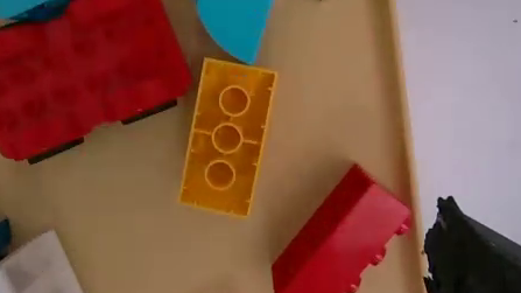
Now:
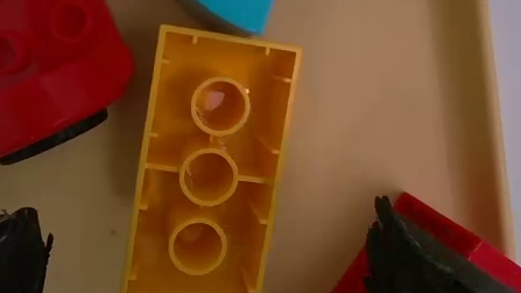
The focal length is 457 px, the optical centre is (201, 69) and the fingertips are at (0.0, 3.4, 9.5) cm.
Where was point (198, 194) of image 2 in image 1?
[221, 147]
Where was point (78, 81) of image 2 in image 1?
[162, 84]
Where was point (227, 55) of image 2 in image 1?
[239, 74]
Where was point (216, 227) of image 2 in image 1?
[230, 165]
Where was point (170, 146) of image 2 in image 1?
[207, 121]
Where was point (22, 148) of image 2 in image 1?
[133, 116]
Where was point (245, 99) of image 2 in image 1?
[247, 98]
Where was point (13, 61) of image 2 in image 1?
[131, 74]
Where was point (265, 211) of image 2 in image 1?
[256, 159]
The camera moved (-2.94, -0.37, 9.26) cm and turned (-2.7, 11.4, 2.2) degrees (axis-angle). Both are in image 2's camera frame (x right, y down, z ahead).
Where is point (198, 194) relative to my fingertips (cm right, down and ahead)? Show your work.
Same point in image 1: (221, 147)
Lens distortion: small
Corrected for the turn = (221, 147) rotated by (2.7, -11.4, -2.2) degrees = (132, 127)
Shift in y = 127 − 194 = -67 px
Pixels from centre = 127 − 69 = 58 px
Depth = (focal length × move down − pixels from centre × move ahead) / shift = (457 × (-0.37) − 58 × 9.26) / (-67) = (-169.09 − 537.08) / (-67) = -706.17 / (-67) = 10.5 cm
Right of the camera = (x − centre x) × depth / focal length = (198 − 201) × 10.5 / 457 = -0.1 cm
Down from the camera = (y − centre y) × depth / focal length = (194 − 69) × 10.5 / 457 = 2.9 cm
From the fingertips = (right, down, depth) − fingertips = (-0.1, 2.9, 10.5) − (0.0, 3.4, 9.5) = (-0.1, -0.5, 1.0) cm
Between the fingers? maybe
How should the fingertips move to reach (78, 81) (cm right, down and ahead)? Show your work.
Same point in image 1: (162, 84)
Lens distortion: small
Corrected for the turn = (162, 84) rotated by (2.7, -11.4, -2.2) degrees = (68, 66)
Shift in y = 66 − 81 = -15 px
Pixels from centre = 66 − 69 = -3 px
Depth = (focal length × move down − pixels from centre × move ahead) / shift = (457 × (-0.37) − (-3) × 9.26) / (-15) = (-169.09 − (-27.78)) / (-15) = -141.31 / (-15) = 9.4 cm
Right of the camera = (x − centre x) × depth / focal length = (78 − 201) × 9.4 / 457 = -2.5 cm
Down from the camera = (y − centre y) × depth / focal length = (81 − 69) × 9.4 / 457 = 0.2 cm
From the fingertips = (right, down, depth) − fingertips = (-2.5, 0.2, 9.4) − (0.0, 3.4, 9.5) = (-2.5, -3.2, -0.1) cm
Between the fingers? no
